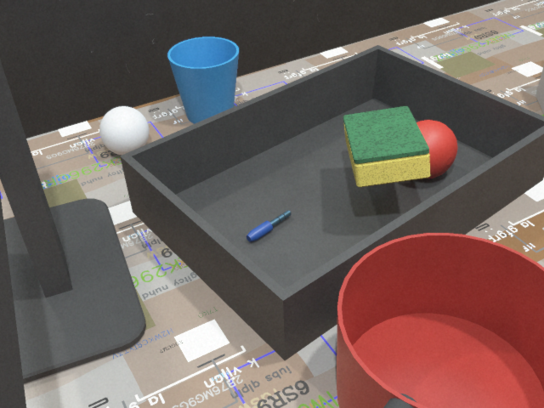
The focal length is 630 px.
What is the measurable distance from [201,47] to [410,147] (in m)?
0.360

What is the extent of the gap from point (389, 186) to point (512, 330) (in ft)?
0.758

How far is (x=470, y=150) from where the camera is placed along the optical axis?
75.1 centimetres

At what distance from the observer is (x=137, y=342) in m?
0.544

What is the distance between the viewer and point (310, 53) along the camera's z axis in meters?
1.178

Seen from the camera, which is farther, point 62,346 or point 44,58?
point 44,58

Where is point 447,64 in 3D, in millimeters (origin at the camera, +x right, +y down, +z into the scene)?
(261, -208, 931)

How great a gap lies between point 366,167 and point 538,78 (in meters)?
0.439

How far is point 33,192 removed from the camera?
1.669 feet

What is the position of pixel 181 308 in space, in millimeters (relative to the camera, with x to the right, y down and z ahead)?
(-83, 96, 576)

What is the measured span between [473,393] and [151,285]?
30.3cm

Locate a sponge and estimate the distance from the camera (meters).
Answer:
(386, 147), 0.595 meters

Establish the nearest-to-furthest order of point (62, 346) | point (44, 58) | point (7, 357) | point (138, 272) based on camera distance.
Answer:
point (7, 357) < point (62, 346) < point (138, 272) < point (44, 58)

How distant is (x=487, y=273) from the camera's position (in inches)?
20.07

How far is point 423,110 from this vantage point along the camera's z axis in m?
0.793

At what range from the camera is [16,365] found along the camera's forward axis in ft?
1.109

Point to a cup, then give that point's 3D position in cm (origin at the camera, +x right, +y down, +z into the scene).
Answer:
(205, 82), at (-8.2, -14.9, 76.7)

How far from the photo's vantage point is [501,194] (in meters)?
0.650

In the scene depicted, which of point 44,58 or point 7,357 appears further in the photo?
point 44,58

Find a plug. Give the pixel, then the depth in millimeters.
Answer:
(266, 227), 640 millimeters
